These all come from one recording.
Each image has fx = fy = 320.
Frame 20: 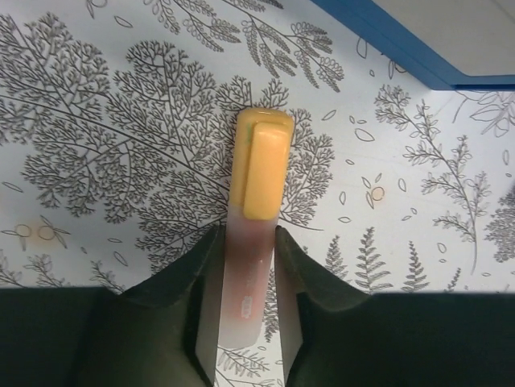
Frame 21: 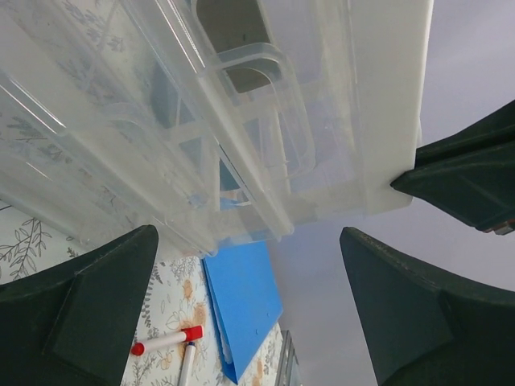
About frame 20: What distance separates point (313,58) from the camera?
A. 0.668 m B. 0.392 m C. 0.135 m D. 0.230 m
C

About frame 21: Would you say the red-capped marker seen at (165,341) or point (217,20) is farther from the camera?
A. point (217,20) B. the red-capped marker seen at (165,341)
B

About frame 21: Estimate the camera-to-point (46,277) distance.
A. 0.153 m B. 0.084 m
B

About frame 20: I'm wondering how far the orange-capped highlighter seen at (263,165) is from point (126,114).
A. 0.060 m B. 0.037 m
A

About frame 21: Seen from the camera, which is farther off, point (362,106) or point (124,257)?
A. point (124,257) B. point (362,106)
B

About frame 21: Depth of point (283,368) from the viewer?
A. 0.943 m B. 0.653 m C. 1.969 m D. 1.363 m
B

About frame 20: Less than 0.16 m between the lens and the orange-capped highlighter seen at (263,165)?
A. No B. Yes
B

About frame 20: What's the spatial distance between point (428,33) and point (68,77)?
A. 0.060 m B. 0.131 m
B

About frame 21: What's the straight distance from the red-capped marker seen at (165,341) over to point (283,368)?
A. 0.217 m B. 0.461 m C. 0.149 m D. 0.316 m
B

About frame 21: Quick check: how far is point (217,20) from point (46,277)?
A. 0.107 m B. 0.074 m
A

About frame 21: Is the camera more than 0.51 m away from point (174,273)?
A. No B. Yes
A

